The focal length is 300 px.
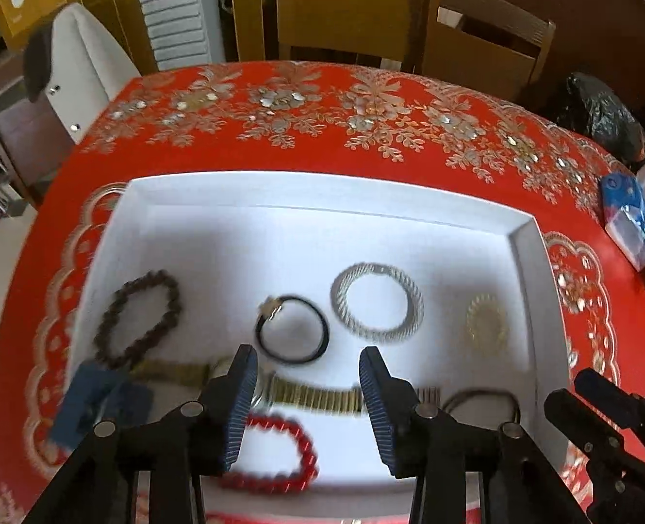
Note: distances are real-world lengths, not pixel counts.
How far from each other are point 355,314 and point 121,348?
0.531ft

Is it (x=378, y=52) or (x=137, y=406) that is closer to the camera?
(x=137, y=406)

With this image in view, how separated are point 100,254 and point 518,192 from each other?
15.20 inches

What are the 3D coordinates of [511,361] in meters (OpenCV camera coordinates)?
(0.145, 0.072, 0.185)

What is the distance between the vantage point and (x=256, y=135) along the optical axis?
26.8 centimetres

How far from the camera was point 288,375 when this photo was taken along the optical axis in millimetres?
170

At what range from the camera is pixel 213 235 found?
0.211 meters

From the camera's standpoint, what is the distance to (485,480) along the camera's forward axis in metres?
0.056

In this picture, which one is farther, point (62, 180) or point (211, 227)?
point (62, 180)

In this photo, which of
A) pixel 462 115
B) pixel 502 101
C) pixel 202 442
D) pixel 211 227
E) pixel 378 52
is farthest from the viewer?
pixel 378 52

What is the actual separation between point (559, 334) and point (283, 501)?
223 mm

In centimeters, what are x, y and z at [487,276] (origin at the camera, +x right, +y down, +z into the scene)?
(13.3, 0.9, 21.6)

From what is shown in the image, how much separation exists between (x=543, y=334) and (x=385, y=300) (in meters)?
0.138

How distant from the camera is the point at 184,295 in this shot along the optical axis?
18.8 centimetres

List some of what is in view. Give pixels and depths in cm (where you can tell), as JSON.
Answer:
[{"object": "blue tag", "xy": [100, 406], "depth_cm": 12.3}, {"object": "shallow white tray", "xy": [325, 190], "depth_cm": 21.2}, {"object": "gold spiral ring", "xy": [487, 324]}, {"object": "black bag", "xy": [602, 112]}, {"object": "silver mesh bracelet", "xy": [377, 302]}, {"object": "red bead bracelet", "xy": [277, 457]}]

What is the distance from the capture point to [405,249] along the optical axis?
0.218 m

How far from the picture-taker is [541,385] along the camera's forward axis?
0.570ft

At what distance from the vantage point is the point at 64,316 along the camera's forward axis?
0.568ft
